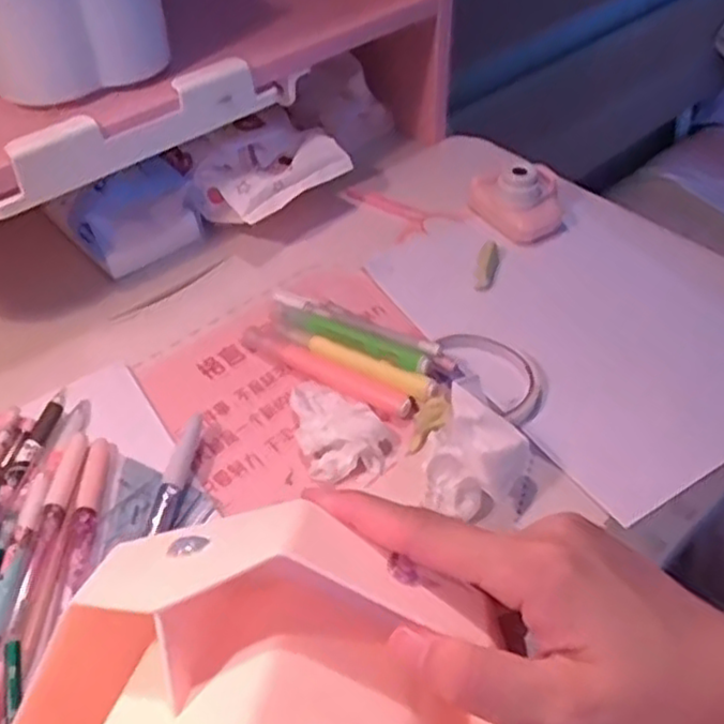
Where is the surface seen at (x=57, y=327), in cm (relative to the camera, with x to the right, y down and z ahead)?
(-23.7, -2.7, 57.9)

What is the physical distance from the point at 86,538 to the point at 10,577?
43 millimetres

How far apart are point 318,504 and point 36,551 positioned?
235mm

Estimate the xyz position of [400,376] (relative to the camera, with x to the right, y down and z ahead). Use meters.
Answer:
(0.025, 0.010, 0.492)

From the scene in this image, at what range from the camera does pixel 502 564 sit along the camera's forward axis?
0.232 metres

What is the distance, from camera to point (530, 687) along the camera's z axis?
21.8 cm

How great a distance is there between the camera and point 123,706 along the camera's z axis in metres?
0.228

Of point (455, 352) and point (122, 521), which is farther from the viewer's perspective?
point (455, 352)

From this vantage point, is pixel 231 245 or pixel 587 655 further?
pixel 231 245

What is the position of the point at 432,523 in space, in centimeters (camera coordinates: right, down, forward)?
(2.3, 5.3, 24.5)

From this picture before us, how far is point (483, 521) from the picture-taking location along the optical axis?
1.425ft

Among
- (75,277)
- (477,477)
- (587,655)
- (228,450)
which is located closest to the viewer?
(587,655)

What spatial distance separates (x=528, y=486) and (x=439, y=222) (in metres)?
0.273

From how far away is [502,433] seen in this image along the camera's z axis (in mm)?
442

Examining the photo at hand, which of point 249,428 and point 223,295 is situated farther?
point 223,295

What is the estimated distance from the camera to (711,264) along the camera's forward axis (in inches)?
23.36

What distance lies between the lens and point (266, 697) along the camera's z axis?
0.209m

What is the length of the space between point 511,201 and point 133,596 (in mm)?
474

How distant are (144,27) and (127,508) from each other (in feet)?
1.041

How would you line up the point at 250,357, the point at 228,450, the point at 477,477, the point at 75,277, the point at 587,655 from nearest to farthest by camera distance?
the point at 587,655 < the point at 477,477 < the point at 228,450 < the point at 250,357 < the point at 75,277

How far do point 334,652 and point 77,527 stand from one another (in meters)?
0.243

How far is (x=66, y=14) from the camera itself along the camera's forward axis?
47.0 centimetres

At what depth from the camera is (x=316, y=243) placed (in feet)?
2.024
